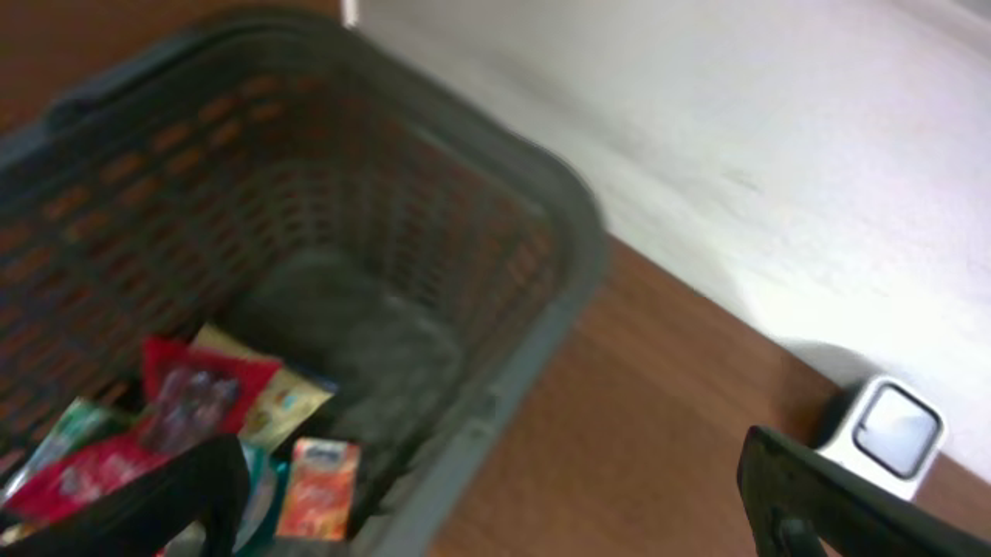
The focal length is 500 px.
Input: What is the full left/right, up/down, forward/back move of the jaws toward the small orange card?
A) 0.143 m left, 0.246 m up, 0.238 m forward
B) 0.143 m right, 0.246 m down, 0.238 m forward
C) 0.143 m left, 0.246 m down, 0.238 m forward
D) 0.143 m right, 0.246 m up, 0.238 m forward
Output: C
Input: For alignment with the yellow packet near (290, 399), would you move the gripper left or right?
A) right
B) left
Output: B
Input: How far away along the pointing direction is the yellow packet near (290, 399) from the gripper fingertips?
A) 0.569 m
B) 0.054 m
C) 0.118 m
D) 0.259 m
Output: D
